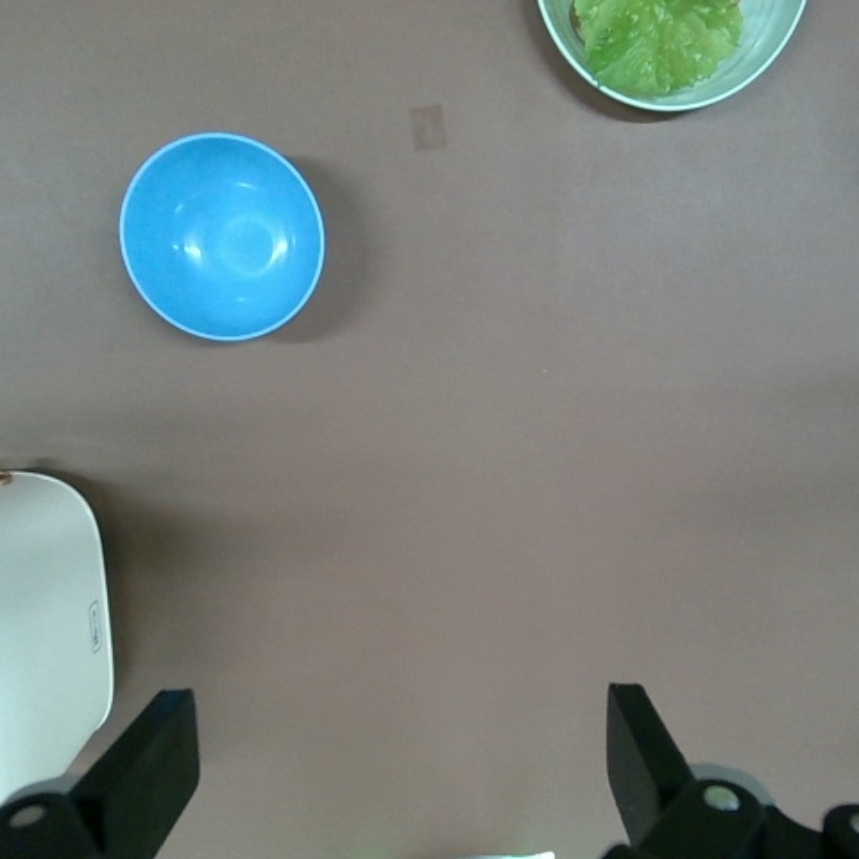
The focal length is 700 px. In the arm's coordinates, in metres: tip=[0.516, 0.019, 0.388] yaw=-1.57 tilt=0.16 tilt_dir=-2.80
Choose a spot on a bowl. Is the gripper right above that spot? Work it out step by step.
Bowl: at (222, 224)
Where the gripper would land: (408, 399)
Gap right in the image: about -0.129 m
Gap up in the image: about 0.135 m
Image right, in the arm's axes = (cos(yaw), sin(yaw)) = (cos(-1.57), sin(-1.57)) = (0.001, -1.000)
Image up, in the arm's axes = (-sin(yaw), cos(yaw)) = (1.000, 0.001)
Move = gap right * image right + gap up * image up = -0.129 * (0.001, -1.000) + 0.135 * (1.000, 0.001) = (0.135, 0.129) m
New position = tip + move = (0.516, 0.019) + (0.135, 0.129) = (0.651, 0.148) m
Length of the move = sqrt(0.135^2 + 0.129^2) = 0.187 m
Lined up (within 0.02 m)? 0.187 >= 0.02, so no
